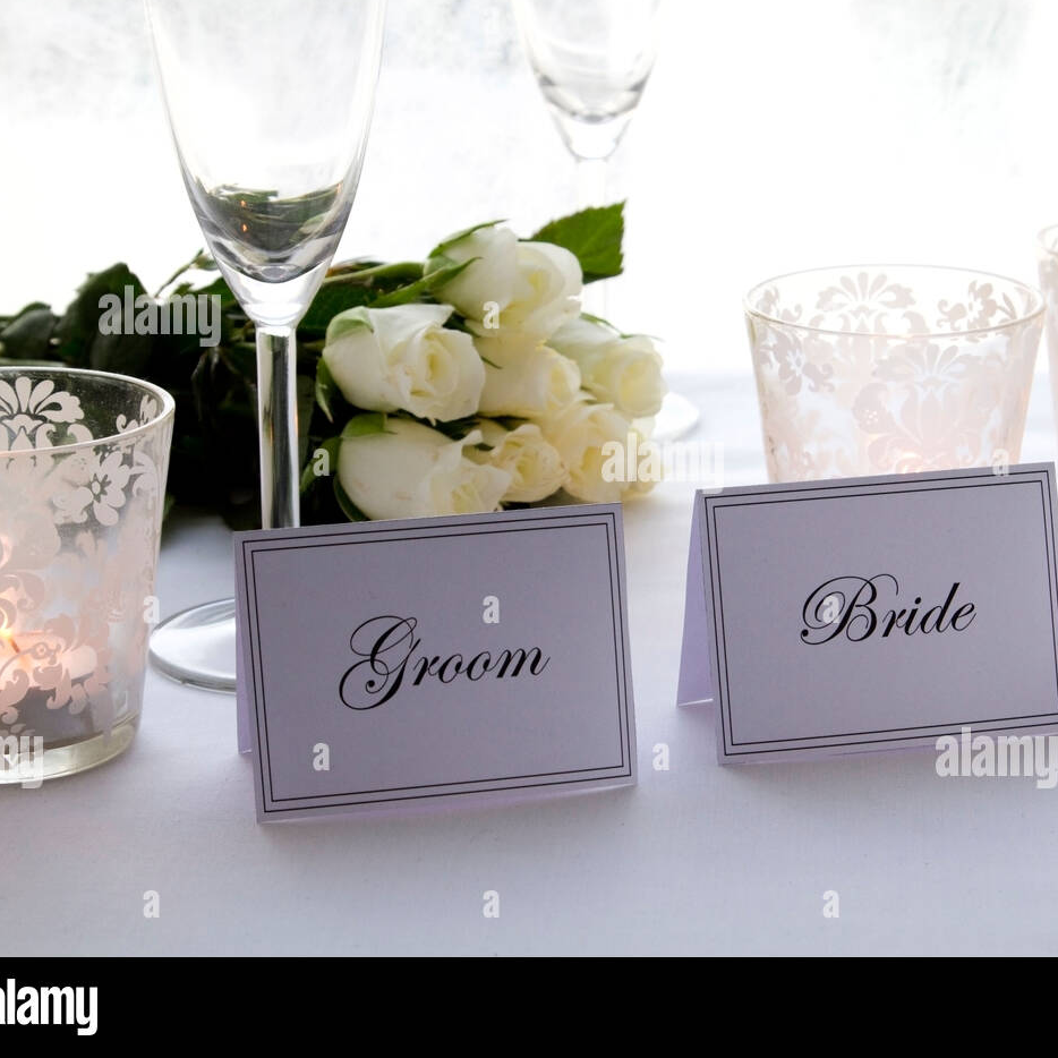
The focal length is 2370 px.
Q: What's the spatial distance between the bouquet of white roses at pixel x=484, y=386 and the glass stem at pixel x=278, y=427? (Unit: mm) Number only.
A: 105
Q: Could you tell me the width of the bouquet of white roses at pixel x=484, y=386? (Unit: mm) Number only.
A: 99
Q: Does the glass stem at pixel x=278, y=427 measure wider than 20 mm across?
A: Nope.
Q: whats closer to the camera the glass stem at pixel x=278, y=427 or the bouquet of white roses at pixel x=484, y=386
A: glass stem
